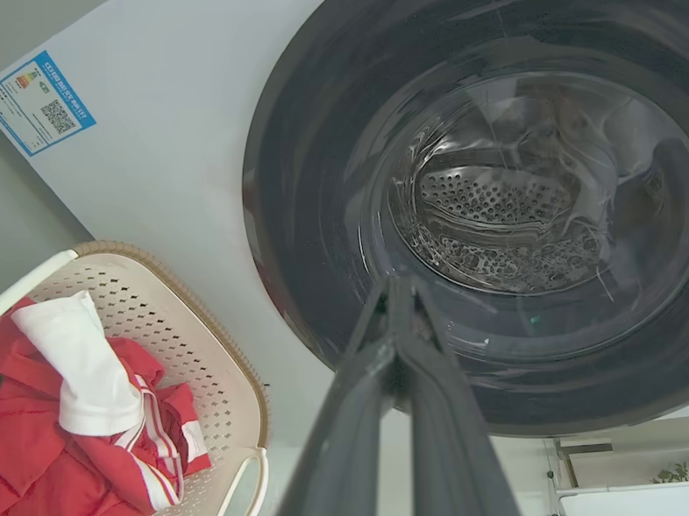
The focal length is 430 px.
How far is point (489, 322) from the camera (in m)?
0.493
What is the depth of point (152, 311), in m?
0.444
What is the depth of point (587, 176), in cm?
37.4
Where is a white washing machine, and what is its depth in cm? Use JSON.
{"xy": [129, 122], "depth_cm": 37.7}
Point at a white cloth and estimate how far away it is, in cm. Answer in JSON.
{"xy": [59, 323], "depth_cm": 37.1}
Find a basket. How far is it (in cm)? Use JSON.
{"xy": [152, 313], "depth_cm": 44.7}
